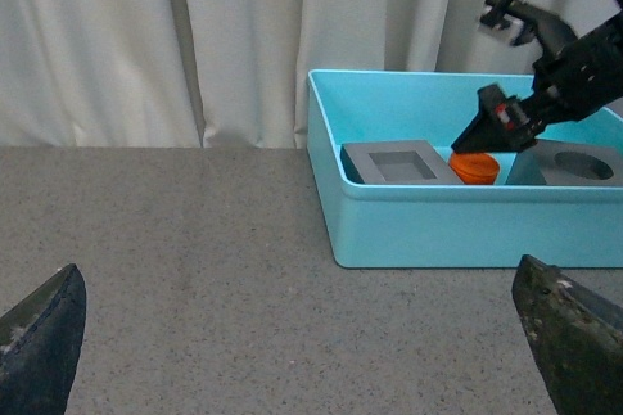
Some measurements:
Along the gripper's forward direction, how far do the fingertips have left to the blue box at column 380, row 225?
28.7 cm

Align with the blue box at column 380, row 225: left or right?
right

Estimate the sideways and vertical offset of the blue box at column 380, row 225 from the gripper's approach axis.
right by 10.8 cm / down by 18.7 cm

